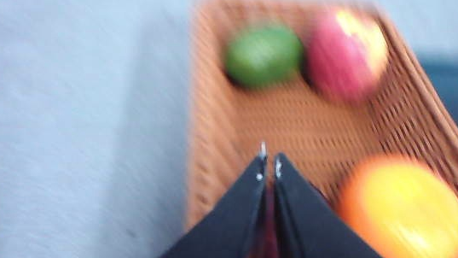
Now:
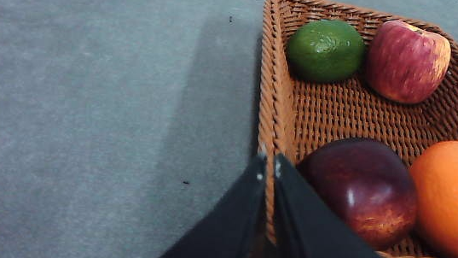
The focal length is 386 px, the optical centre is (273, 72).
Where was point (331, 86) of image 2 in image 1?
[273, 93]
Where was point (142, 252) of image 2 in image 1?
out of view
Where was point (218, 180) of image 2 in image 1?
[164, 223]
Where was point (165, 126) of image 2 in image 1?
[108, 170]
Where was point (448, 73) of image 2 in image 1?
[388, 64]
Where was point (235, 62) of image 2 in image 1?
[178, 77]
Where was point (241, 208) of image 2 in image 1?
on the gripper
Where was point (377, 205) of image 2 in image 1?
out of view
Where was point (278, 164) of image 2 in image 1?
on the gripper
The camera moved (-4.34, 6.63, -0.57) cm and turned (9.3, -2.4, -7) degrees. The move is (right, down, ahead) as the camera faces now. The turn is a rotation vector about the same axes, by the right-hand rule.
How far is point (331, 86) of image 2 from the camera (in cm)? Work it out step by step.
Same point in image 1: (273, 93)
Lens distortion: small
Without the rotation = (273, 93) rotated by (-9.3, 2.4, 7) degrees = (283, 158)
Disparity in y = 158 - 86 = 72 px
Pixels from centre = 158 - 72 = 86 px
Depth = (focal length * move down - pixels from centre * move ahead) / disparity = (386 * 6.63 - 86 * (-0.57)) / 72 = (2559.18 - (-49.02)) / 72 = 2608.2 / 72 = 36.2 cm
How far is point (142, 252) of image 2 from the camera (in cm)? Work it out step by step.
Same point in image 1: out of view, so can't triangulate
Estimated depth: about 21.1 cm
